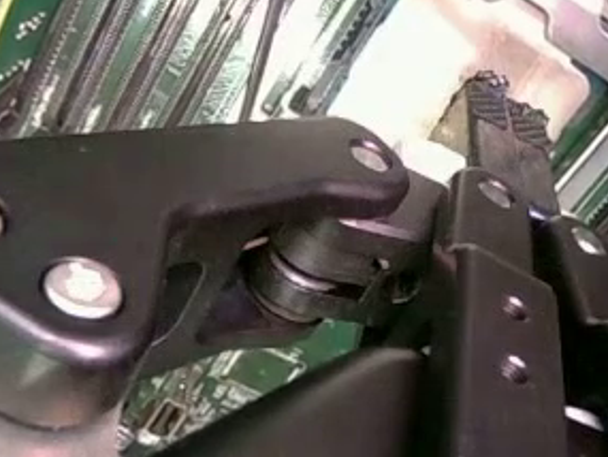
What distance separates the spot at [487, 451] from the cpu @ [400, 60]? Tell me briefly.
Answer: Roughly 10.8cm in a straight line.
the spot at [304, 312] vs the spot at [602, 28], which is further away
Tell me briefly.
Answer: the spot at [602, 28]
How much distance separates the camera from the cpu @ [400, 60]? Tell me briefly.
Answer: Roughly 16.4cm.
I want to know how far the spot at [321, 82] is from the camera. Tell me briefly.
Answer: 17.4cm.
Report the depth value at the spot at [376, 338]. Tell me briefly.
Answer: Estimated at 11.7cm.
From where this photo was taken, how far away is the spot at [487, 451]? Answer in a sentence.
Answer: That's 6.9cm.
